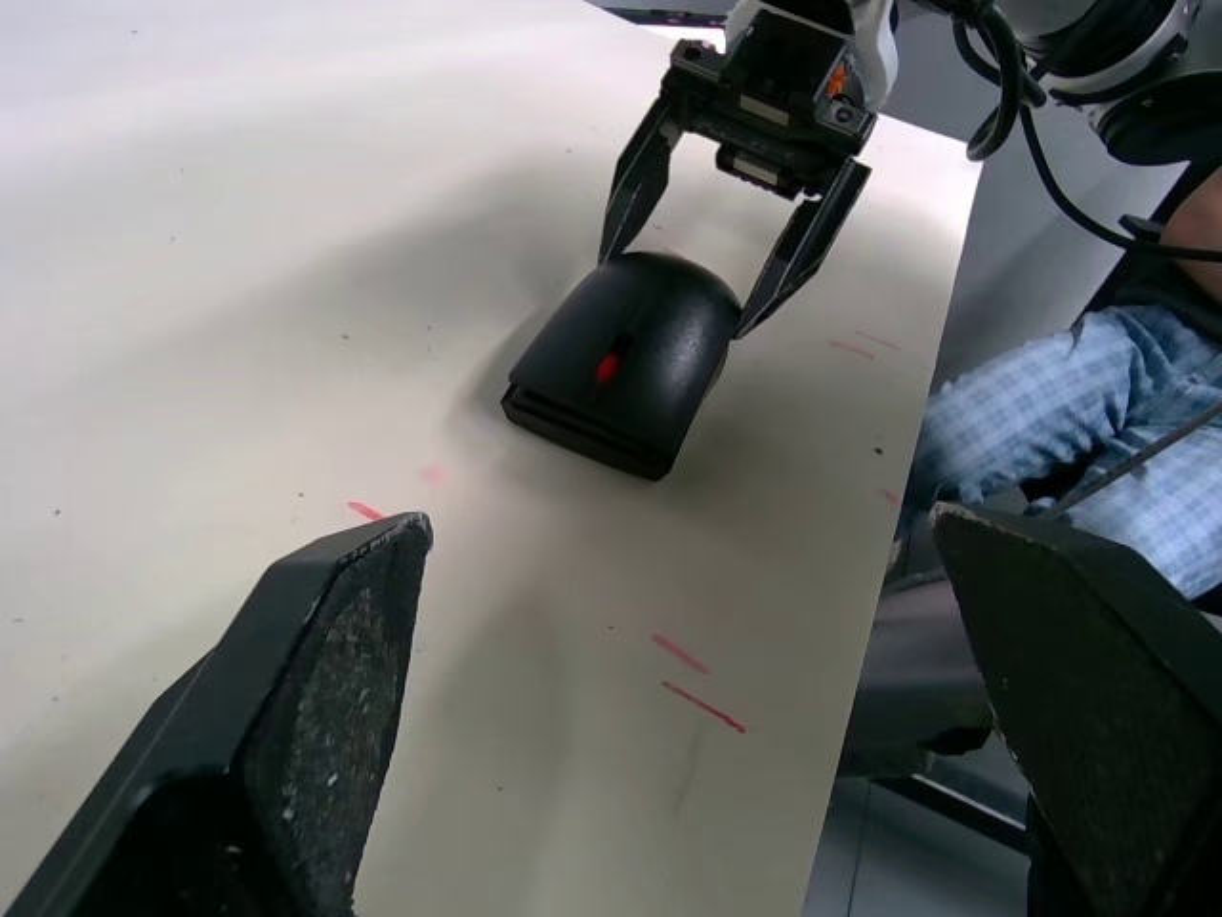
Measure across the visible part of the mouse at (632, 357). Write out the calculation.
Actual size ≈ 5.6 cm
Endpoints: (552, 317), (704, 393)
Size in pixels = √((704 - 552)² + (393 - 317)²) = 170 px
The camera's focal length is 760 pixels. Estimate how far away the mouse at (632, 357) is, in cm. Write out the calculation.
Distance from the camera = focal length · actual size / size in pixels = 760 · 5.6 / 170 = 25.0 cm
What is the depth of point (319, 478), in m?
0.20
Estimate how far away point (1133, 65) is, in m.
0.31
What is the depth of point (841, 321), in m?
0.35
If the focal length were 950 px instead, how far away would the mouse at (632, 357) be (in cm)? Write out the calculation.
Distance from the camera = focal length · actual size / size in pixels = 950 · 5.6 / 170 = 31.3 cm
